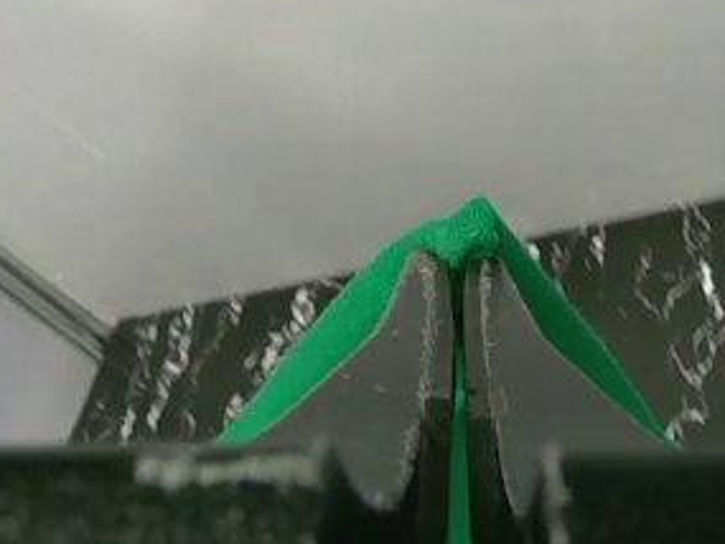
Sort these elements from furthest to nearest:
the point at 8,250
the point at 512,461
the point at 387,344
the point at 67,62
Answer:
1. the point at 8,250
2. the point at 67,62
3. the point at 387,344
4. the point at 512,461

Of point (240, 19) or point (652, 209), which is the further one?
point (652, 209)

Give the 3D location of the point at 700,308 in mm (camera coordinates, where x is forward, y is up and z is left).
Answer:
(777, -30, -268)

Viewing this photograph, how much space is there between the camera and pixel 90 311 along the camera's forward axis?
1.19 meters

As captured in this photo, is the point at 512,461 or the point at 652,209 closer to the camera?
the point at 512,461

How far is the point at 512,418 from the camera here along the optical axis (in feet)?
0.29

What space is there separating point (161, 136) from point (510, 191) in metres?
0.31

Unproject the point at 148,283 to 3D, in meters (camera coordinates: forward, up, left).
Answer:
(1.119, -0.010, 0.229)

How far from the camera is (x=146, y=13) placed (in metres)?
0.78

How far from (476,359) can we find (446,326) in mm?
12

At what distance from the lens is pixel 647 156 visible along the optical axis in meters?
0.81

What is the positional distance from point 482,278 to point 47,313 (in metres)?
1.08

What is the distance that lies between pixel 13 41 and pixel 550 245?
493 mm

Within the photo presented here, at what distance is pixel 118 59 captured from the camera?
83.3cm

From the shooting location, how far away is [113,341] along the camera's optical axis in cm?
117.6

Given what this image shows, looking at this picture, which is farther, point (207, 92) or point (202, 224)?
point (202, 224)

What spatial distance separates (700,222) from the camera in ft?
2.71

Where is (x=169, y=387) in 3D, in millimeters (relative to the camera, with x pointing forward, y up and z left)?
(1077, -117, 197)

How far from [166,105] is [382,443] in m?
0.82

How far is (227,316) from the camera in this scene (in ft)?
3.59

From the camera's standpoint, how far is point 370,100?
81.4 centimetres

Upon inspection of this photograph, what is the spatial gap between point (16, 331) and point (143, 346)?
5.33 inches

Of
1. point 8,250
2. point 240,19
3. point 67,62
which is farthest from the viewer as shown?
point 8,250
